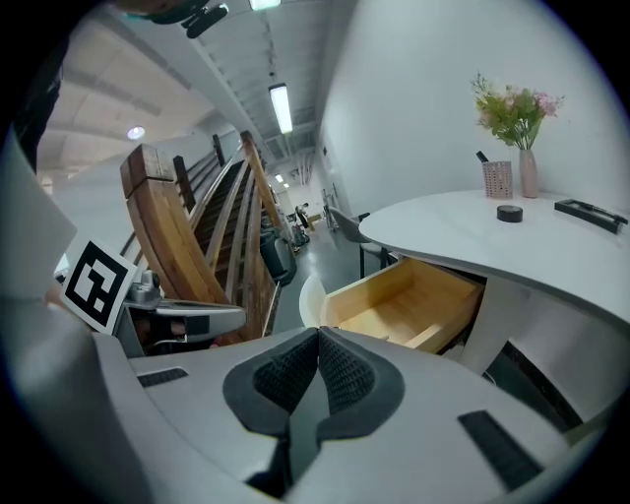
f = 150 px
The surface at (278, 145) and the surface at (214, 161) are 2.1 meters apart.
From the camera's viewpoint, the farther of the surface at (270, 138) and the surface at (291, 199) is the surface at (291, 199).
The surface at (360, 166) is at a depth of 1.5 meters.
The range from the camera to the surface at (359, 158) is 1.5 meters.
In the real scene, the surface at (359, 158) and the surface at (360, 166) are separated by 0.1 meters, point to point.
